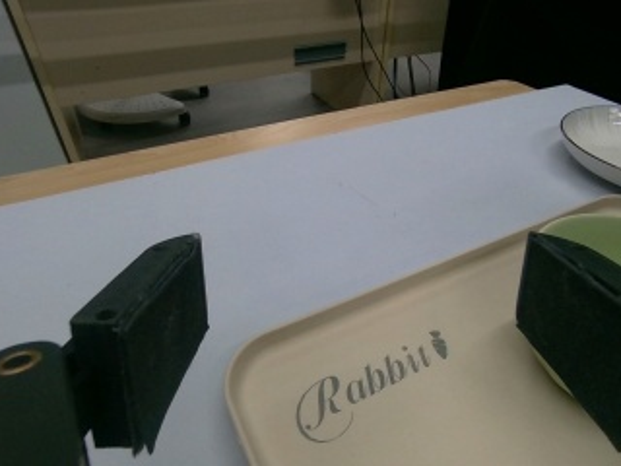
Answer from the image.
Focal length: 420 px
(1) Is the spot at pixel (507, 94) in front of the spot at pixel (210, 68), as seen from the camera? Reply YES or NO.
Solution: YES.
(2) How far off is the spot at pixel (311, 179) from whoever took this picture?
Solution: 39.9 cm.
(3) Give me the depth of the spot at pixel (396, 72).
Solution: 176.1 cm.
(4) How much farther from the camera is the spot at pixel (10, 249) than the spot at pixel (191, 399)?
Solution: 9.4 cm.
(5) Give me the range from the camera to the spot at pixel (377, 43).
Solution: 153.7 cm.
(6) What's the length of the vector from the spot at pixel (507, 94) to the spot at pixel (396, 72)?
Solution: 122.8 cm.
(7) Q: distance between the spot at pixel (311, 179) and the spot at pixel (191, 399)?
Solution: 23.2 cm.
